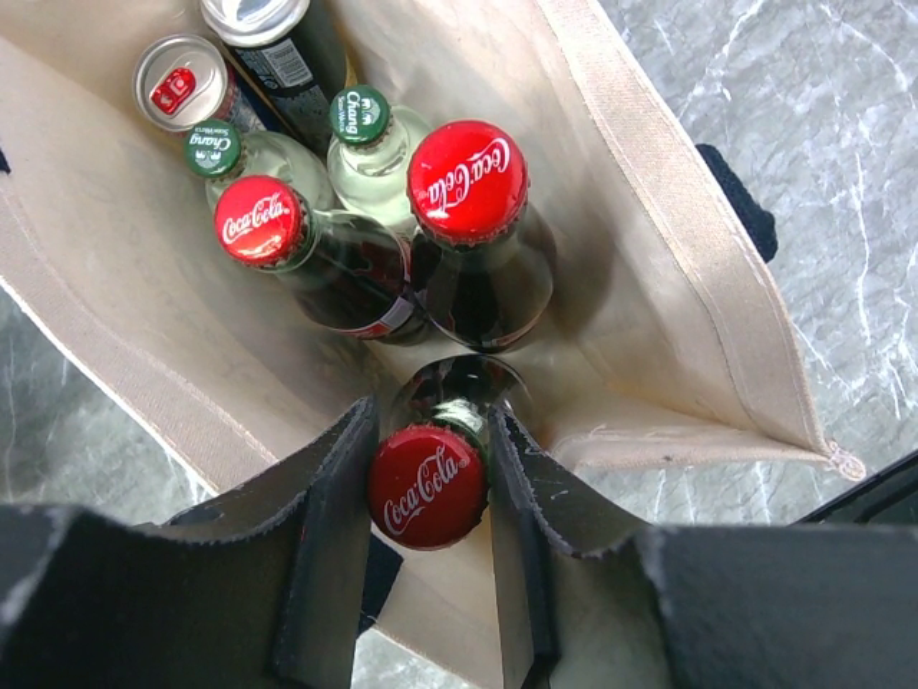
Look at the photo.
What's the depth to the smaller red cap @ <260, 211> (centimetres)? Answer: about 16.5 centimetres
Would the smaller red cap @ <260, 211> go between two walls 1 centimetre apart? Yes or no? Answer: no
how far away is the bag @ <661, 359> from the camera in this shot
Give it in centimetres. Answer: about 22.6 centimetres
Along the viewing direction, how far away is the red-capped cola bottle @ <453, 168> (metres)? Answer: about 0.122 metres
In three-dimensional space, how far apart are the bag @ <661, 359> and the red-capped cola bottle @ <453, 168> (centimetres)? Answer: about 14.0 centimetres
